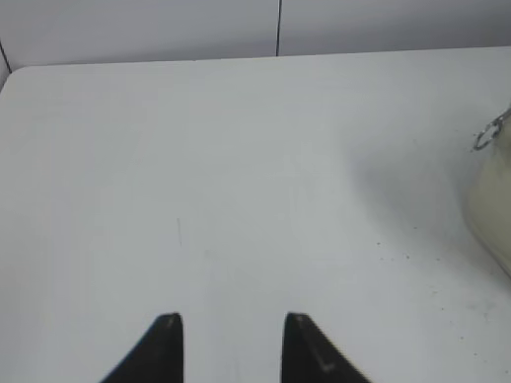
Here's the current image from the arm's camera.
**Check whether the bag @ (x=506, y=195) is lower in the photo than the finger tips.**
no

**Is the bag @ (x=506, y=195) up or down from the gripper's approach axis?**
down

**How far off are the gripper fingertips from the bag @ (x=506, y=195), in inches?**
around 14.4 inches

